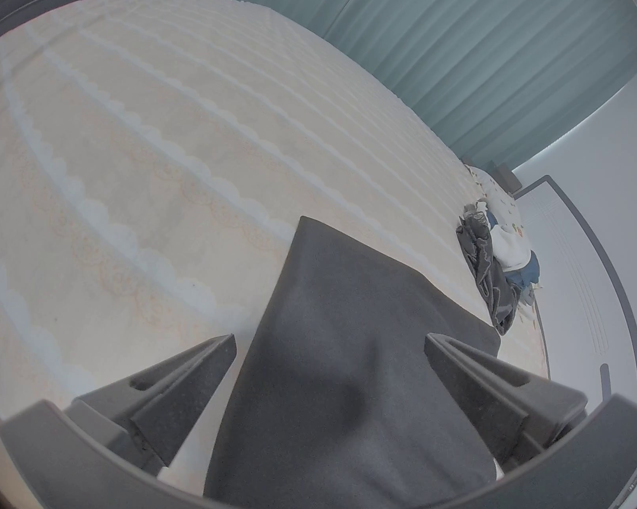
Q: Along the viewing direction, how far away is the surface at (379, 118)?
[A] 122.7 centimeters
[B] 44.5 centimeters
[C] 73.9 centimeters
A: [B] 44.5 centimeters
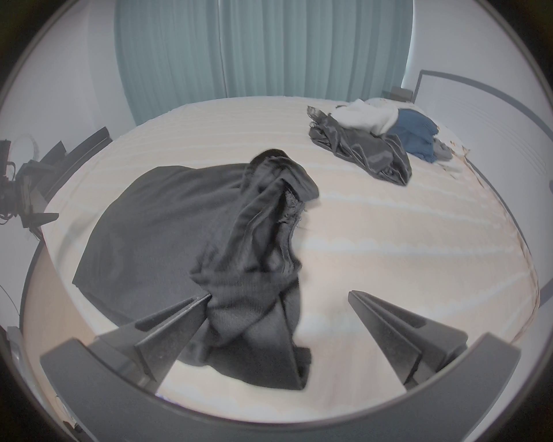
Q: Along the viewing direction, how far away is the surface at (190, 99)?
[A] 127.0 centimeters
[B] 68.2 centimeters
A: [A] 127.0 centimeters
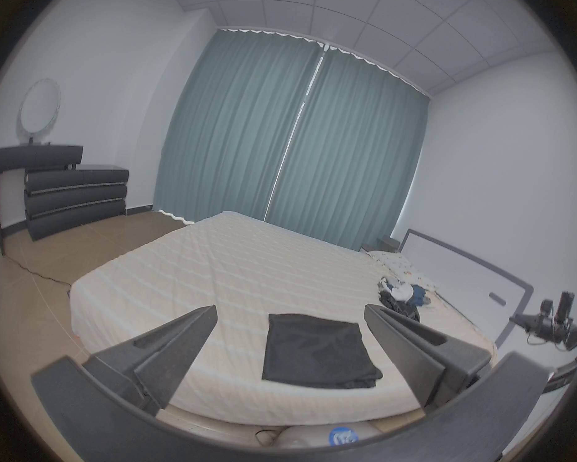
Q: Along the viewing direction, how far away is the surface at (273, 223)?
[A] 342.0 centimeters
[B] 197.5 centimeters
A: [B] 197.5 centimeters
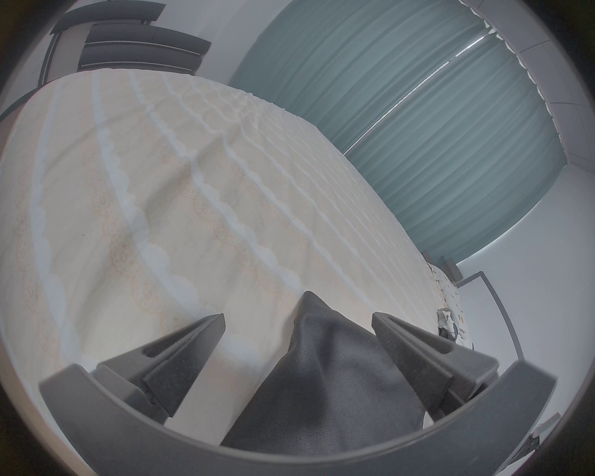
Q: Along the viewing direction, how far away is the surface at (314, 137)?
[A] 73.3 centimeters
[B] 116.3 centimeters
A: [A] 73.3 centimeters
